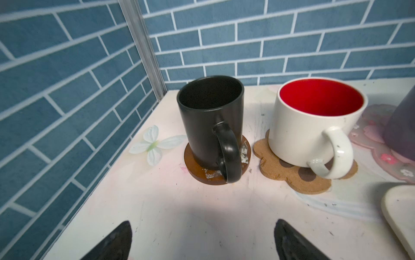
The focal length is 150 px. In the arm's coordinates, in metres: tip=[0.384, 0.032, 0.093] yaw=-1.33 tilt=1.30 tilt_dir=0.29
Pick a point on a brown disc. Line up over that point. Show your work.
Brown disc: at (197, 168)
Going straight down, the gripper lands at: (212, 258)
Gap right in the picture ~ -0.016 m
Gap up in the picture ~ 0.102 m
Picture right, in the arm's axes = (cos(yaw), sin(yaw)) = (cos(-1.33), sin(-1.33)) = (0.238, -0.971)
Picture up, in the arm's axes = (-sin(yaw), cos(yaw)) = (0.971, 0.238)
Move = gap right * picture right + gap up * picture up = -0.016 * (0.238, -0.971) + 0.102 * (0.971, 0.238) = (0.095, 0.040) m
New position = tip + move = (0.384, 0.032) + (0.095, 0.040) = (0.479, 0.072) m
Distance to move = sqrt(0.095**2 + 0.040**2) = 0.103 m
Lined up before moving (within 0.02 m)? 0.103 >= 0.02, so no
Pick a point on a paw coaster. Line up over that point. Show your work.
Paw coaster: at (292, 177)
Going straight down, the gripper lands at: (212, 258)
Gap right in the picture ~ 0.111 m
Gap up in the picture ~ 0.075 m
Picture right, in the arm's axes = (cos(yaw), sin(yaw)) = (cos(-1.33), sin(-1.33)) = (0.238, -0.971)
Picture up, in the arm's axes = (-sin(yaw), cos(yaw)) = (0.971, 0.238)
Move = gap right * picture right + gap up * picture up = 0.111 * (0.238, -0.971) + 0.075 * (0.971, 0.238) = (0.099, -0.090) m
New position = tip + move = (0.384, 0.032) + (0.099, -0.090) = (0.483, -0.058) m
Distance to move = sqrt(0.099**2 + (-0.090)**2) = 0.134 m
Lined up before moving (within 0.02 m)? 0.134 >= 0.02, so no
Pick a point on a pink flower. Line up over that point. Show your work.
Pink flower: at (370, 138)
Going straight down, the gripper lands at: (212, 258)
Gap right in the picture ~ 0.248 m
Gap up in the picture ~ 0.129 m
Picture right, in the arm's axes = (cos(yaw), sin(yaw)) = (cos(-1.33), sin(-1.33)) = (0.238, -0.971)
Picture up, in the arm's axes = (-sin(yaw), cos(yaw)) = (0.971, 0.238)
Move = gap right * picture right + gap up * picture up = 0.248 * (0.238, -0.971) + 0.129 * (0.971, 0.238) = (0.184, -0.210) m
New position = tip + move = (0.384, 0.032) + (0.184, -0.210) = (0.568, -0.178) m
Distance to move = sqrt(0.184**2 + (-0.210)**2) = 0.279 m
Lined up before moving (within 0.02 m)? 0.279 >= 0.02, so no
